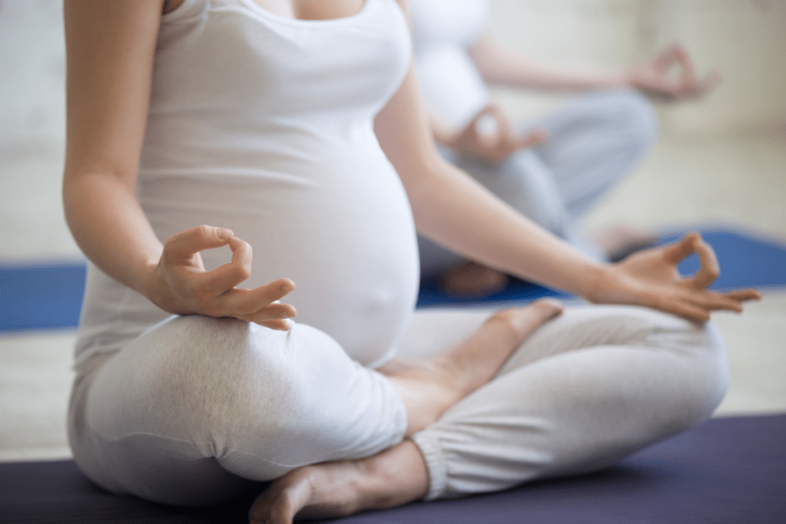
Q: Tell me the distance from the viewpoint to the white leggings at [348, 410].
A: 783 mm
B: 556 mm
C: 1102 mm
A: C
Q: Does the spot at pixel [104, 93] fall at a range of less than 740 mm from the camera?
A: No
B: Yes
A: A
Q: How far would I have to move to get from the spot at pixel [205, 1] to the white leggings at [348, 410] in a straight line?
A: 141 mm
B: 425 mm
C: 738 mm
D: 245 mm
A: B
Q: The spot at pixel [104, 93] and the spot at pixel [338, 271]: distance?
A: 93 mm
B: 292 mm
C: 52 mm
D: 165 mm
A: B
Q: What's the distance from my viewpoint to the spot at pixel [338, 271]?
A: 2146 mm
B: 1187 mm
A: B
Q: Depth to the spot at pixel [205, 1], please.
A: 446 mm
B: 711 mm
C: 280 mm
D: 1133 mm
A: D
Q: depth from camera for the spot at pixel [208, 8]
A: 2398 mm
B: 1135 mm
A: B
